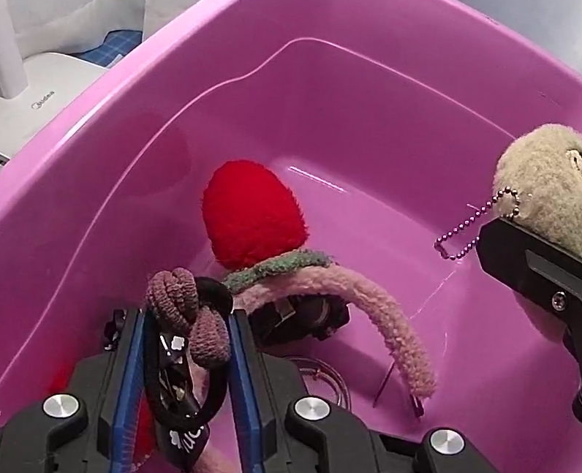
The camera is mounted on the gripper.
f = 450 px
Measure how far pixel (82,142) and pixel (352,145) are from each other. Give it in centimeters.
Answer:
25.2 cm
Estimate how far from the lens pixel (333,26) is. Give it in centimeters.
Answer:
28.6 cm
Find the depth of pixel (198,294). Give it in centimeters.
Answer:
11.5 cm
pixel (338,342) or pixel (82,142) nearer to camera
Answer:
pixel (82,142)
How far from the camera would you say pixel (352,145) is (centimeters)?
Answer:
35.6 cm
